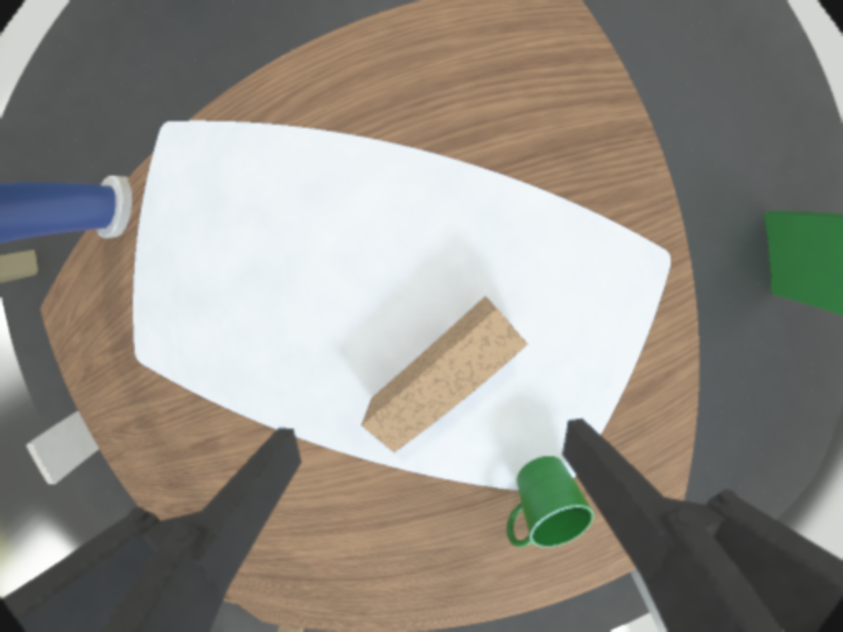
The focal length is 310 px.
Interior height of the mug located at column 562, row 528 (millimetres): 90
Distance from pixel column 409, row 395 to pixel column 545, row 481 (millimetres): 192
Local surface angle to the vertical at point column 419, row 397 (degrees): 90
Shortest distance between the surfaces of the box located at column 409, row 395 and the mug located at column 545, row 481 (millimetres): 151
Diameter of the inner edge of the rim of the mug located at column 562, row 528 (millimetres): 70
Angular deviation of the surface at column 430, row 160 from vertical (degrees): 87
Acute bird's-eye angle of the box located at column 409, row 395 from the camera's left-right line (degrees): 44
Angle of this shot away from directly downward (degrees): 14
